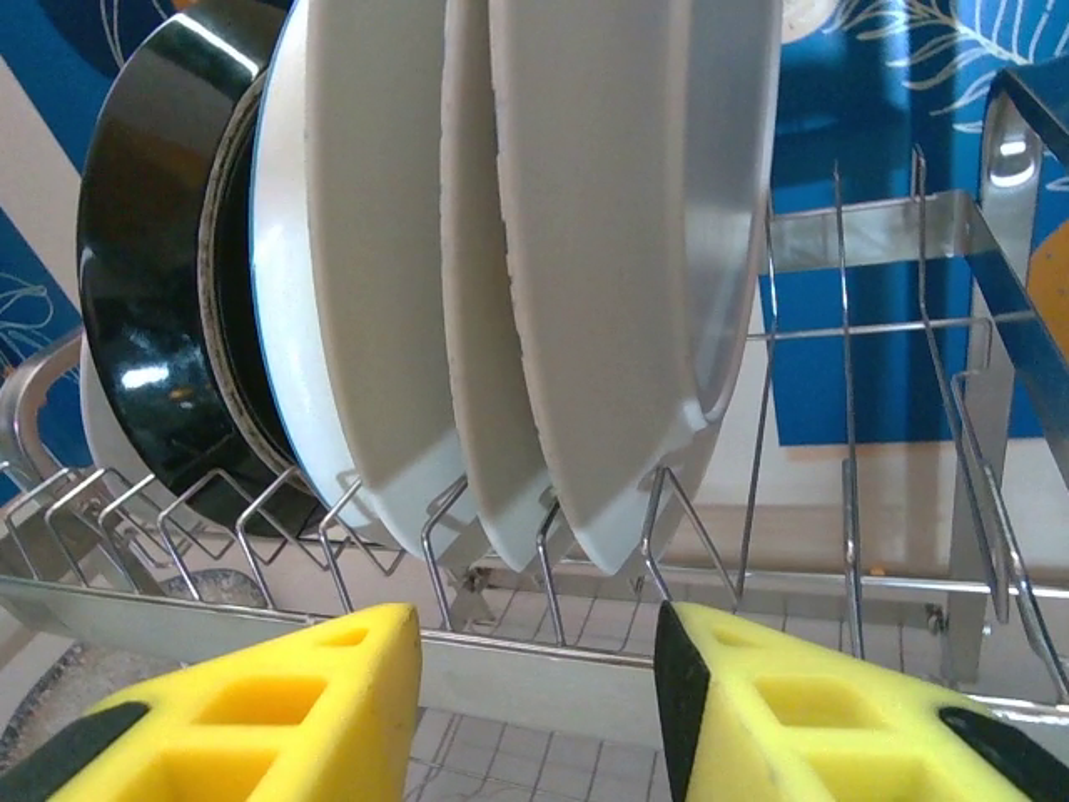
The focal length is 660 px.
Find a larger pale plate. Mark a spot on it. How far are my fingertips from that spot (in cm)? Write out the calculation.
Where the fingertips would meet: pixel (540, 635), depth ≈ 9.4 cm
Larger pale plate: pixel (288, 313), depth ≈ 14.4 cm
Ahead = object depth - fingertip depth = 14.4 - 9.4 = 5.0 cm
Right of the fingertips ≈ -5.5 cm
Down from the fingertips ≈ -5.3 cm
Straight-line distance = sqrt(ahead^2 + right^2 + down^2) = sqrt(5.0^2 + (-5.5)^2 + (-5.3)^2) = 9.1 cm
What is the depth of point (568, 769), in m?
0.446
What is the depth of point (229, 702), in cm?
6.8
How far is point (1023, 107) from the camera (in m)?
0.207
